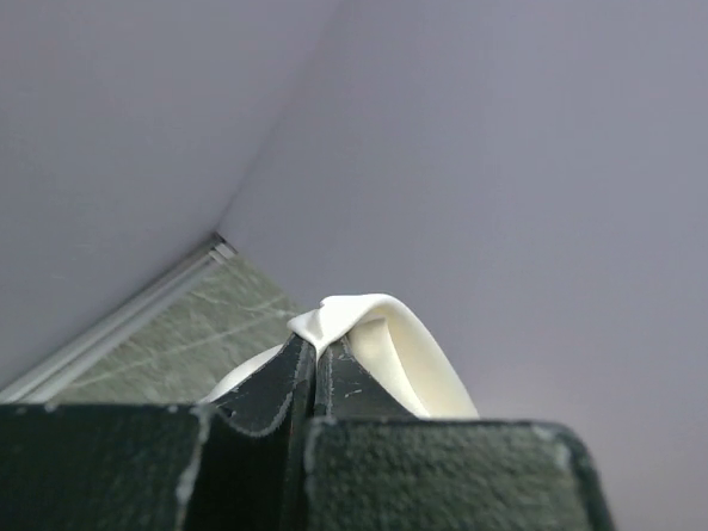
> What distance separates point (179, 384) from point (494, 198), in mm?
Approx. 499 mm.
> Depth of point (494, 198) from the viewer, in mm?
Approx. 618 mm.
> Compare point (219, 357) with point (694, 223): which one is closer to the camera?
Point (694, 223).
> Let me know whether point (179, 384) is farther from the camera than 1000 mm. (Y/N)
N.
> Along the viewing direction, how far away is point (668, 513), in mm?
Approx. 743 mm.
